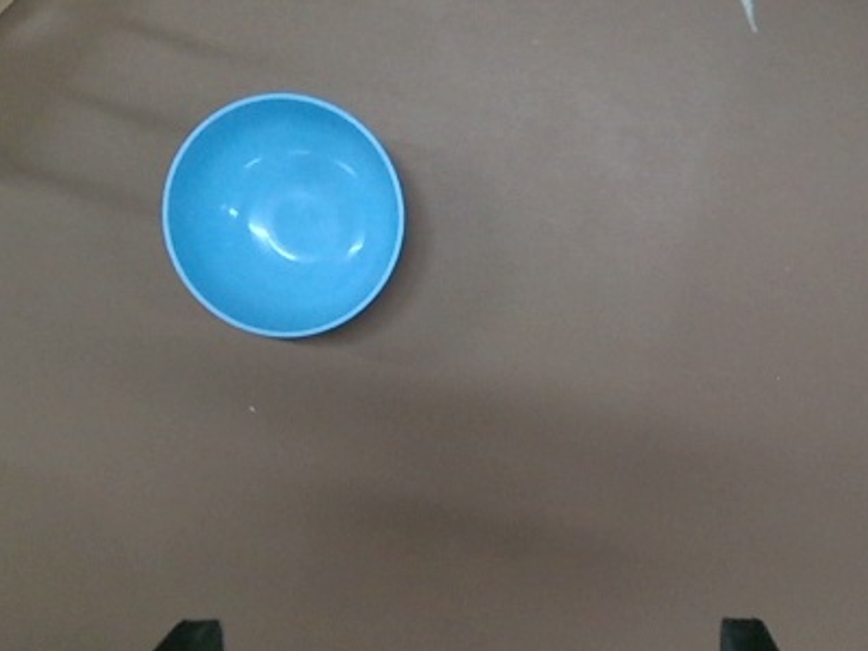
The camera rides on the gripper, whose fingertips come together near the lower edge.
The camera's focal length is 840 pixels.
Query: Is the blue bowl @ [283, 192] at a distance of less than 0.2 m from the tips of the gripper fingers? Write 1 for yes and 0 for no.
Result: 0
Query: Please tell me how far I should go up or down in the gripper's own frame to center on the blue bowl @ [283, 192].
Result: 0.109 m up
